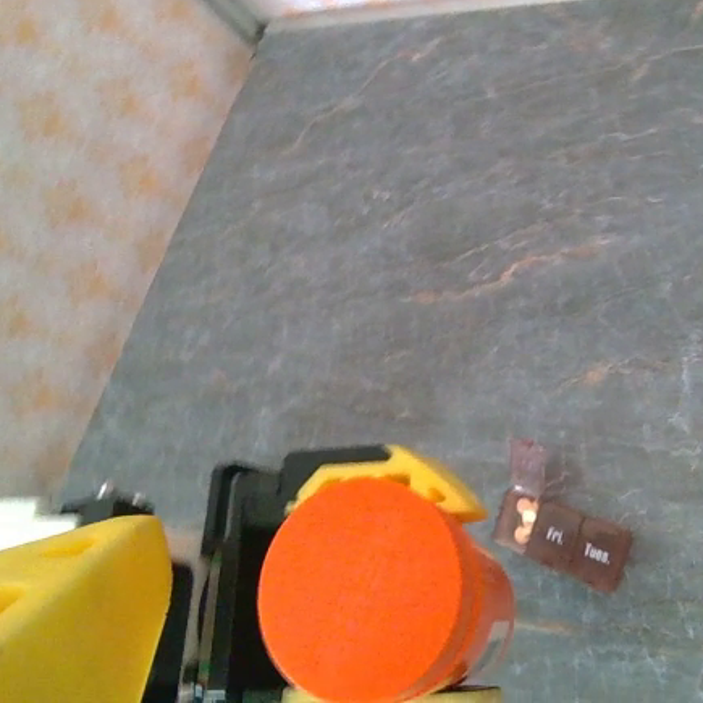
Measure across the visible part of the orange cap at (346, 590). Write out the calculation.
Actual span ≈ 5.0 cm
Edge pixels: (259, 590), (471, 590)
Span in the image = 471 − 259 = 212 px
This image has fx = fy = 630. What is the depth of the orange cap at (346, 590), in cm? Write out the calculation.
Distance = focal length × actual span / span in the image = 630 × 5.0 / 212 = 14.9 cm
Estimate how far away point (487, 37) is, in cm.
62.2
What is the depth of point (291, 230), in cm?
65.6
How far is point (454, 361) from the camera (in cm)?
50.8
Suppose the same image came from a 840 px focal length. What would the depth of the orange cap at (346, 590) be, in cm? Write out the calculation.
Distance = focal length × actual span / span in the image = 840 × 5.0 / 212 = 19.8 cm
